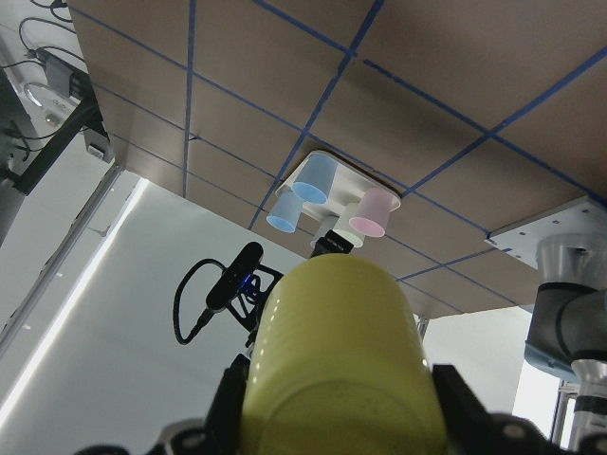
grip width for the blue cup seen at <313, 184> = 6 cm
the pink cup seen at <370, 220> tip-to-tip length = 10 cm
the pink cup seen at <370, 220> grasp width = 6 cm
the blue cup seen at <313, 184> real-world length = 10 cm
